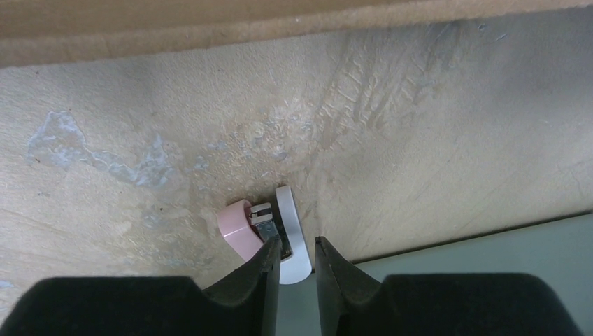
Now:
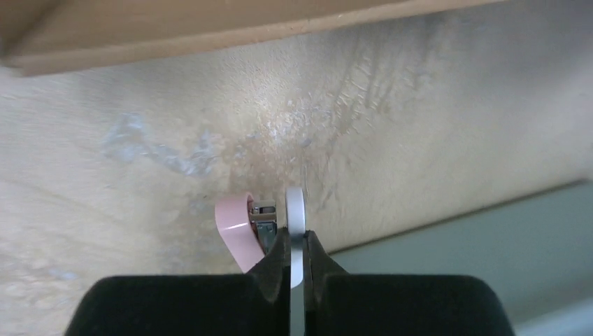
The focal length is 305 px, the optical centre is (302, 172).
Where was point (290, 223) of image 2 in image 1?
moved
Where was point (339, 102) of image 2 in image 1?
[322, 113]
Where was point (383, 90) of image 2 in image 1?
[376, 102]
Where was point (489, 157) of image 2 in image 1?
[493, 181]
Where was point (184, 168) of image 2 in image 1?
[133, 177]
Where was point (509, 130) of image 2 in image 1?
[520, 154]
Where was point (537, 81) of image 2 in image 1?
[560, 102]
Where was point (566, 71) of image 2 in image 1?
out of view
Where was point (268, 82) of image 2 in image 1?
[233, 86]
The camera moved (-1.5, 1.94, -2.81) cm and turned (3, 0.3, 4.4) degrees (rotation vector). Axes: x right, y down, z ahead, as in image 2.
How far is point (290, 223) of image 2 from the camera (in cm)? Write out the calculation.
Match in image 1: it moved, so can't triangulate
Estimated depth ≈ 13.0 cm
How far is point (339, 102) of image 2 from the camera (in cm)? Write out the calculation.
Match in image 1: (322, 113)
Lens distortion: small
Corrected for the turn = (322, 113) rotated by (-3, -0.3, -4.4) degrees = (316, 128)
Parallax in y = 128 - 102 = 26 px
Pixels from centre = 128 - 172 = -44 px
Depth = (focal length · move down - pixels from centre · move ahead) / parallax = (305 · 1.94 - (-44) · (-2.81)) / 26 = (591.7 - 123.64) / 26 = 468.06 / 26 = 18.0 cm
